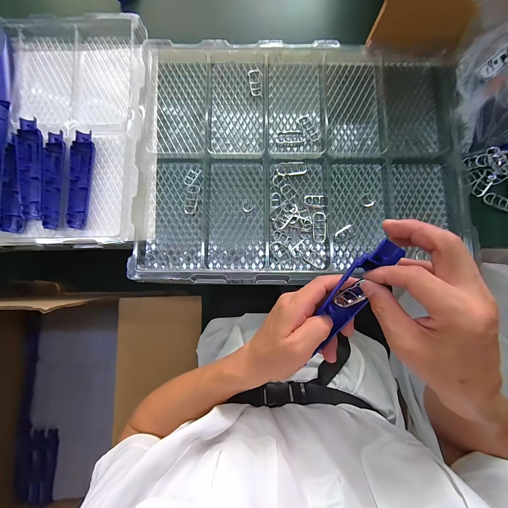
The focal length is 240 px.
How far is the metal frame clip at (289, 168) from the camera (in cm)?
43.0
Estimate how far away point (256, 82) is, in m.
0.45
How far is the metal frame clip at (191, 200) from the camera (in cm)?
42.2
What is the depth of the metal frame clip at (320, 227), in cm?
41.5
